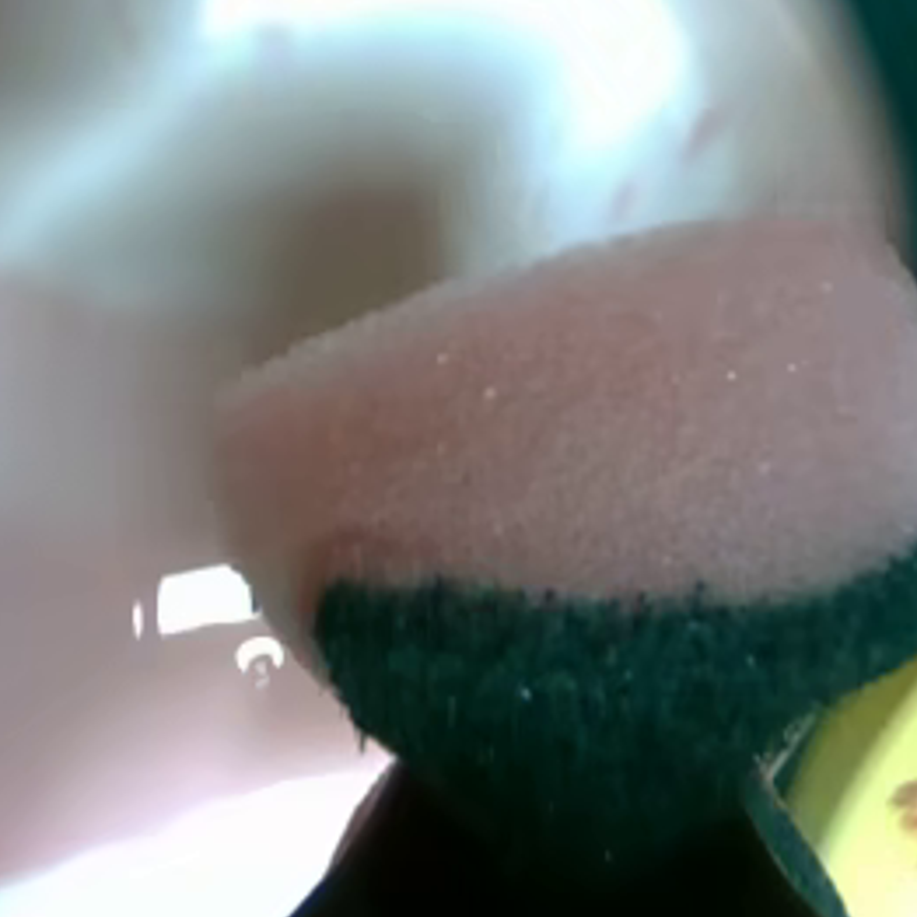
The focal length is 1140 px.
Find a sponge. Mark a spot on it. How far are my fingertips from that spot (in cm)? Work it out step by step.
Where the fingertips would meet: at (540, 695), depth ~ 9.5 cm
Sponge: at (614, 498), depth ~ 6.8 cm
Ahead = object depth - fingertip depth = 6.8 - 9.5 = -2.7 cm
Right of the fingertips ~ 0.5 cm
Down from the fingertips ~ -2.1 cm
Total distance = sqrt(ahead**2 + right**2 + down**2) = sqrt((-2.7)**2 + 0.5**2 + (-2.1)**2) = 3.5 cm
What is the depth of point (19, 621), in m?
0.13
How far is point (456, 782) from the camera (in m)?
0.07
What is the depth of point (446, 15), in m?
0.12
